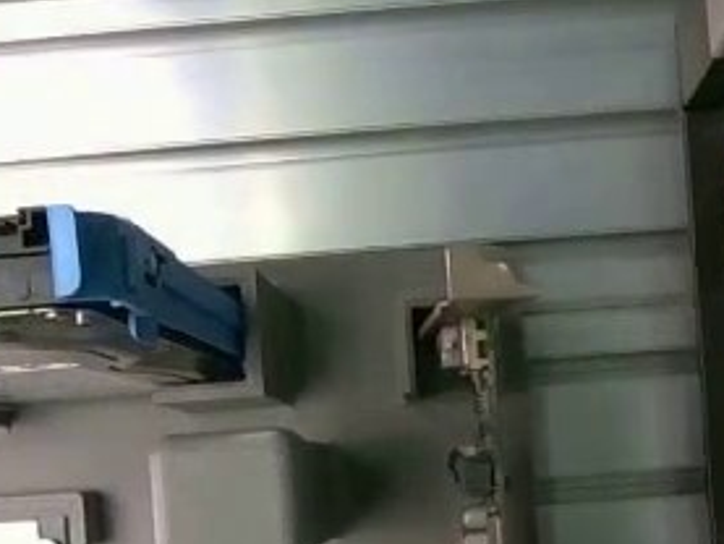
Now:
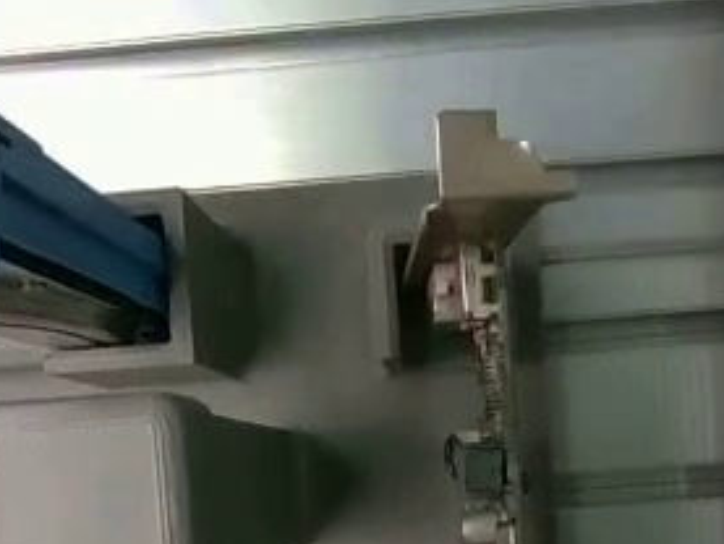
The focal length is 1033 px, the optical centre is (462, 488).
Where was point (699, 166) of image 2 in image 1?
[646, 238]
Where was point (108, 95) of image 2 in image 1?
[187, 183]
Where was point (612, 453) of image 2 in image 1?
[579, 462]
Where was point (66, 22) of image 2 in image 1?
[155, 126]
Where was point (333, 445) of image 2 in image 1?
[362, 456]
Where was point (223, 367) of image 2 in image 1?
[282, 397]
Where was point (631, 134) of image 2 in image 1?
[593, 215]
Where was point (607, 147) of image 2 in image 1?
[575, 225]
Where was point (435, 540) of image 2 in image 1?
[442, 527]
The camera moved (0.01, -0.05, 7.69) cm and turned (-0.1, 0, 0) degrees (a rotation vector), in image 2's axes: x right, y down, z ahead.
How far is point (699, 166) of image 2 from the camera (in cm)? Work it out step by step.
In image 1: (646, 238)
Lens distortion: small
Corrected for the turn = (646, 238) rotated by (0.1, 0, 0) degrees = (646, 236)
Parallax in y = 236 - 166 = 70 px
Pixels from centre = 236 - 488 = -252 px
Depth = (focal length × move down - pixels from centre × move ahead) / parallax = (1033 × (-0.05) - (-252) × 7.69) / 70 = (-51.65 - (-1937.88)) / 70 = 1886.23 / 70 = 26.9 cm
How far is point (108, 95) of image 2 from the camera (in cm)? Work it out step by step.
In image 1: (187, 183)
Lens distortion: small
Corrected for the turn = (187, 183) rotated by (0.1, 0, 0) degrees = (187, 181)
Parallax in y = 181 - 95 = 86 px
Pixels from centre = 181 - 488 = -307 px
Depth = (focal length × move down - pixels from centre × move ahead) / parallax = (1033 × (-0.05) - (-307) × 7.69) / 86 = (-51.65 - (-2360.83)) / 86 = 2309.18 / 86 = 26.9 cm
